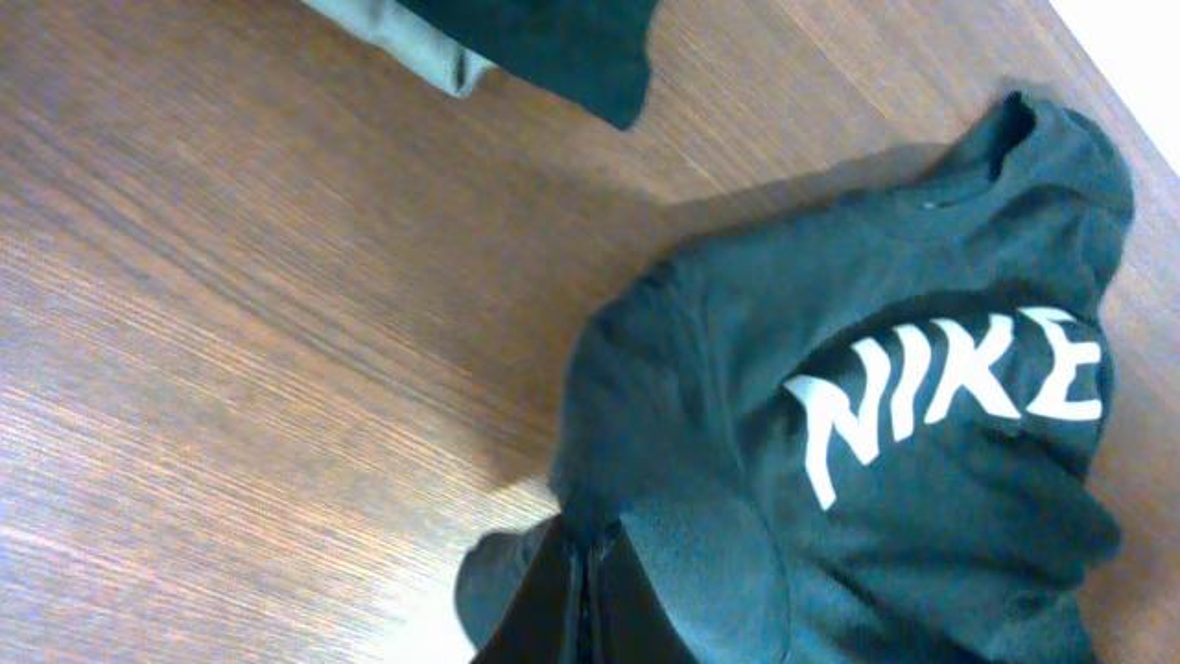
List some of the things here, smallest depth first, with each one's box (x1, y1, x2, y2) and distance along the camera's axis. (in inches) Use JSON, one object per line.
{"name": "light blue cloth", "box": [304, 0, 496, 98], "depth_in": 9.1}
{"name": "dark green folded cloth", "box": [400, 0, 656, 129], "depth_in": 9.7}
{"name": "dark green Nike shirt", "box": [551, 94, 1134, 662], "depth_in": 13.5}

